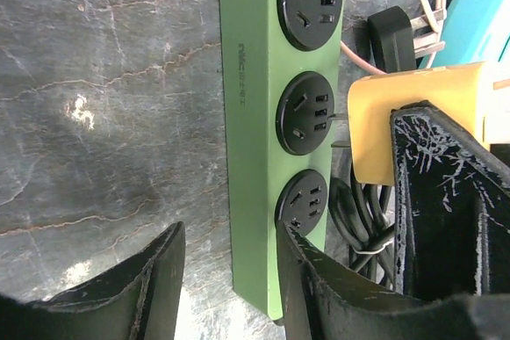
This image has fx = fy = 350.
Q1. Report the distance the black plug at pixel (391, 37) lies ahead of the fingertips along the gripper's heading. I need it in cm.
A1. about 9.6 cm

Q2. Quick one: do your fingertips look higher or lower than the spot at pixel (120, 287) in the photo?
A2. higher

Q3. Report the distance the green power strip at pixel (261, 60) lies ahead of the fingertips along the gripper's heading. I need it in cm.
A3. about 4.2 cm

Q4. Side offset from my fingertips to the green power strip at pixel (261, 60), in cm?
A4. right by 1.2 cm

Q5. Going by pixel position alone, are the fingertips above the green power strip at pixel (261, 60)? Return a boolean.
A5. false

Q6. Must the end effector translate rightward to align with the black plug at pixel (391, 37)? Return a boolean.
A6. true

